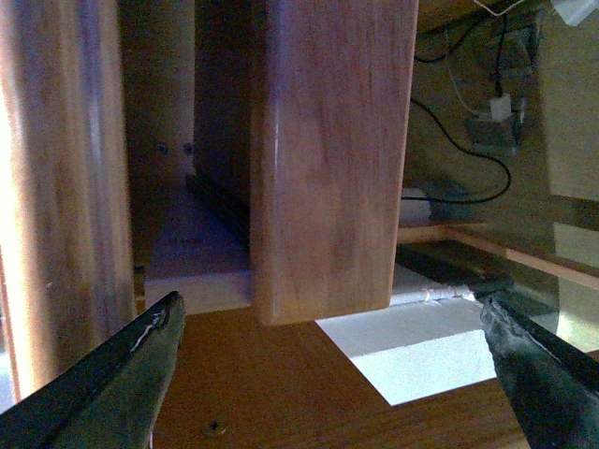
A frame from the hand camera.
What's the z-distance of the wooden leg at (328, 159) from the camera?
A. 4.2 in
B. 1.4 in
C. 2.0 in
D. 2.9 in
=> A.
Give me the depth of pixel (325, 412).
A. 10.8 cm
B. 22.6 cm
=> B.
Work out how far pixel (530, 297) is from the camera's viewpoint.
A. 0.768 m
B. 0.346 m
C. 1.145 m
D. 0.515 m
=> A.
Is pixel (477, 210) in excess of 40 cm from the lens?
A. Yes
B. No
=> A.
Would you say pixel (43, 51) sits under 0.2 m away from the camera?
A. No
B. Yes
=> B.
